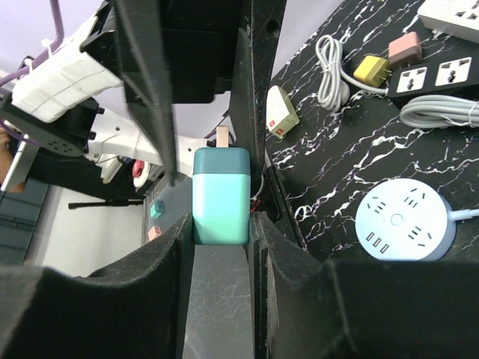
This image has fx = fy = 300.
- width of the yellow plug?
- 1.9 inches
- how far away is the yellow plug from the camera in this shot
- 18.4 inches
